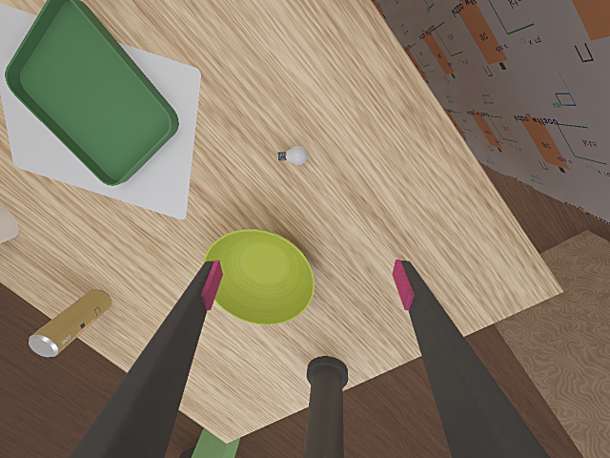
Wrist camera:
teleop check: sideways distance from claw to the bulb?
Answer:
Left: 18mm
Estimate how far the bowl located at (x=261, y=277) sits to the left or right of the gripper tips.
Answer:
Left: 84mm
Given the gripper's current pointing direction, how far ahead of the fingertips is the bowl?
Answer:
277mm
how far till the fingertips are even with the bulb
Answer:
288mm
